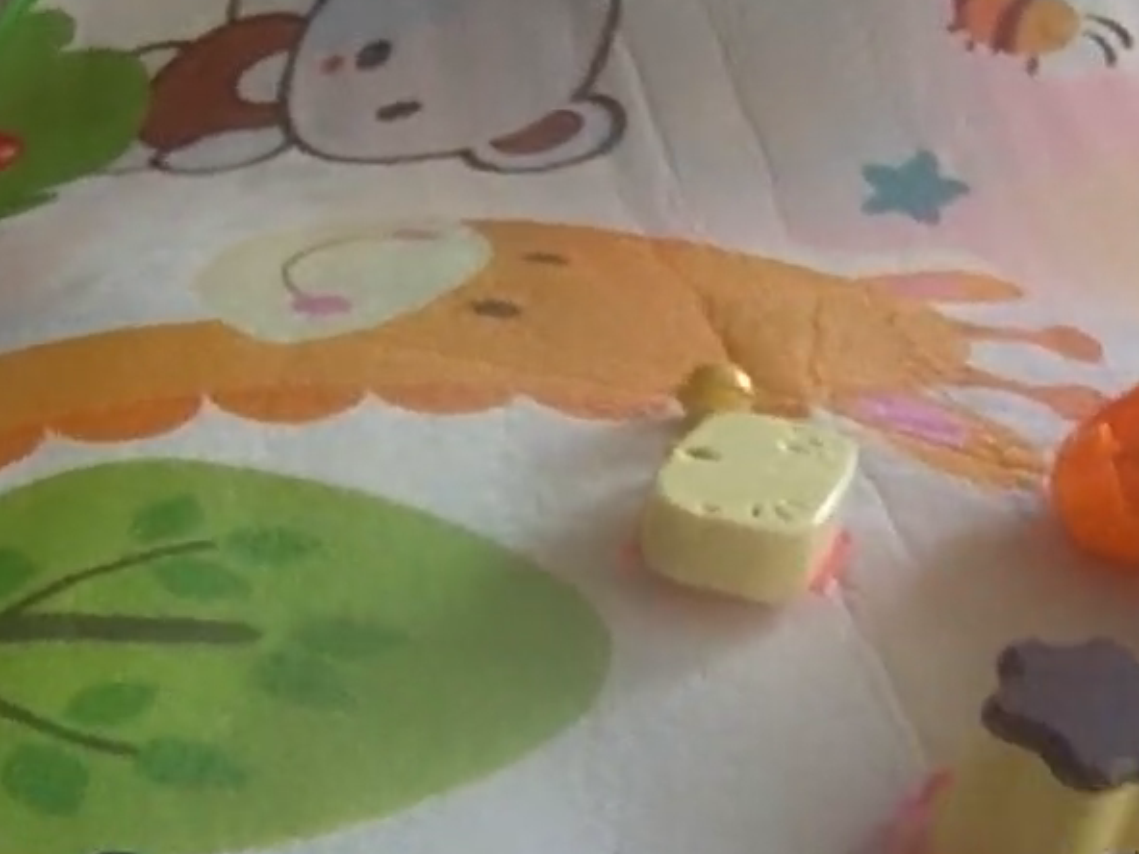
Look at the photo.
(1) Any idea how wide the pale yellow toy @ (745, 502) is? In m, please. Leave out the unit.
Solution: 0.039
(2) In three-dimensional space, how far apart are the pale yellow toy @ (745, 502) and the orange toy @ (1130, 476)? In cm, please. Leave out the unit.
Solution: 10.9
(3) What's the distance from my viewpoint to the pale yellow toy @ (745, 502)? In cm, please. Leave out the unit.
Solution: 29.9
